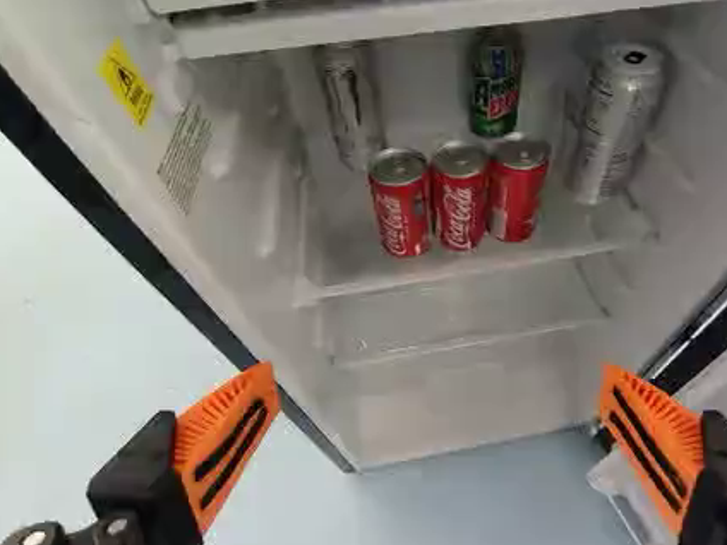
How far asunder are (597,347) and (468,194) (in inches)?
15.47

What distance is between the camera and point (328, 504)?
65.6cm

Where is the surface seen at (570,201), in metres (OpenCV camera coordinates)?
(0.253, -0.088, 0.471)

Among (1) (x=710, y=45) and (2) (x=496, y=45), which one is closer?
(1) (x=710, y=45)

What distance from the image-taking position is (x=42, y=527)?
4.65 inches

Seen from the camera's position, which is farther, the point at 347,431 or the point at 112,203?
the point at 347,431

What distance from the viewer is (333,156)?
0.60 m

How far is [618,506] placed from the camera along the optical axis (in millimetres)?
551

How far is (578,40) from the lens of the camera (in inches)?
19.35

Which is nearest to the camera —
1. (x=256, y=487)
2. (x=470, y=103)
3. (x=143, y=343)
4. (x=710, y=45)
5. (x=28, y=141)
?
(x=28, y=141)

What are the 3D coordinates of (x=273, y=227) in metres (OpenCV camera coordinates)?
(-0.079, -0.041, 0.396)

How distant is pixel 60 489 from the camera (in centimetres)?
76.0

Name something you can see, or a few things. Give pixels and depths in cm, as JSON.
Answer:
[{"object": "pale can", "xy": [350, 105], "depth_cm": 47.2}, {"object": "big silver can", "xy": [619, 119], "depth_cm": 35.6}, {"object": "green can", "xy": [496, 81], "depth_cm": 47.9}, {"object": "yellow sticker", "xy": [126, 84], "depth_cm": 22.4}, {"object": "shelf", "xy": [388, 275], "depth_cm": 43.2}]

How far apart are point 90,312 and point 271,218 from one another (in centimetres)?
79.7

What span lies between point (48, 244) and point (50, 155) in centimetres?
115.4

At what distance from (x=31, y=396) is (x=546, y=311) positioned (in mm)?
966

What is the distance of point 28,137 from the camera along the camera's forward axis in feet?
0.65

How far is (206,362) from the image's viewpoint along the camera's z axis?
0.87m
